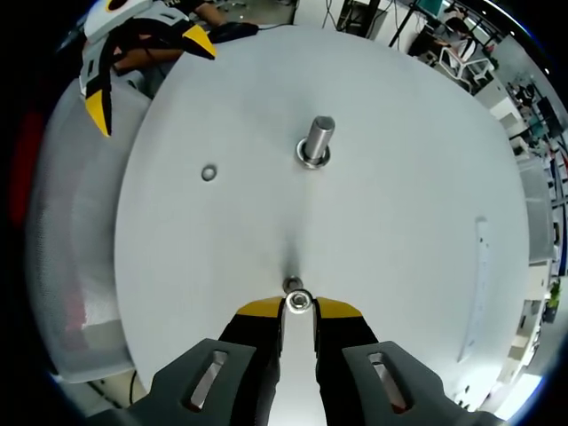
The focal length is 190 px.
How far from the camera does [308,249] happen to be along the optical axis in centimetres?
18.6

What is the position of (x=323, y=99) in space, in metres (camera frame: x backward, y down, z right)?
(-0.221, -0.160, 0.045)

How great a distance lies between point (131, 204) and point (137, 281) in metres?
0.098

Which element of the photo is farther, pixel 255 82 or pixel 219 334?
pixel 255 82

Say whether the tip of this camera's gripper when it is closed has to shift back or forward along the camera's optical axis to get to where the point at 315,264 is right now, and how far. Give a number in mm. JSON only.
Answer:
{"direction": "forward", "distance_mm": 59}

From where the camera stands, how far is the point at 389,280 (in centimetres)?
18.7

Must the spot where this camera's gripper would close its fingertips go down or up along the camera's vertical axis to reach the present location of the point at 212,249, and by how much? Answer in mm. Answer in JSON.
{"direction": "up", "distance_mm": 28}

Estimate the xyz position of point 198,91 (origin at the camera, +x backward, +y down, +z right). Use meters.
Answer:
(-0.211, -0.186, -0.138)

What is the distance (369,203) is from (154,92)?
1.271 feet

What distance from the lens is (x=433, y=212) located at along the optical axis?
0.682ft

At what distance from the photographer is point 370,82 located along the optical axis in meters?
0.240

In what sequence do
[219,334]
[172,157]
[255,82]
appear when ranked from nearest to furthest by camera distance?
[219,334], [172,157], [255,82]

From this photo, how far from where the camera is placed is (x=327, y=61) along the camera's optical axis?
0.789ft

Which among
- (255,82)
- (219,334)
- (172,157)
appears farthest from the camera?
(255,82)

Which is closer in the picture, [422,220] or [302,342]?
[302,342]

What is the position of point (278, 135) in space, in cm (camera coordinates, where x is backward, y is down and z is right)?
(-20.5, -9.4, -1.5)

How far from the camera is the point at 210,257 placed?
0.177 metres

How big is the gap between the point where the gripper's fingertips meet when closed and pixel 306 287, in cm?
5.6

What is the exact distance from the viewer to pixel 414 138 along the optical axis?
226 millimetres

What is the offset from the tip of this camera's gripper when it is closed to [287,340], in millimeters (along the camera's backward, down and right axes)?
(-43, 69, -8)

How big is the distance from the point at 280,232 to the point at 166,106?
0.256 meters

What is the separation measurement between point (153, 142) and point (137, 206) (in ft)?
0.295

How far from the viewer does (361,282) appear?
0.185 m

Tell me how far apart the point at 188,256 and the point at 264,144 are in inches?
5.90

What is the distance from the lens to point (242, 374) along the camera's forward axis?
0.043 metres

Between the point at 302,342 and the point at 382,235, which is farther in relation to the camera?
the point at 382,235

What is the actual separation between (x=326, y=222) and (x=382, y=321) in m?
0.138
